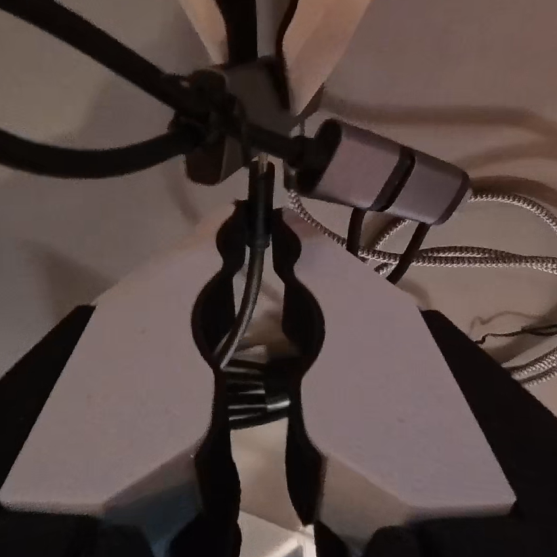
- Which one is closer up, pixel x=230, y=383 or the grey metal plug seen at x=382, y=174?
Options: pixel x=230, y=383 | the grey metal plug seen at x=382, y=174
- the grey metal plug seen at x=382, y=174
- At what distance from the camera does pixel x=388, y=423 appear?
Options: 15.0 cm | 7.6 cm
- 7.6 cm
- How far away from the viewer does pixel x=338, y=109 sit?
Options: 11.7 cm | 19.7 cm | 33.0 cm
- 19.7 cm
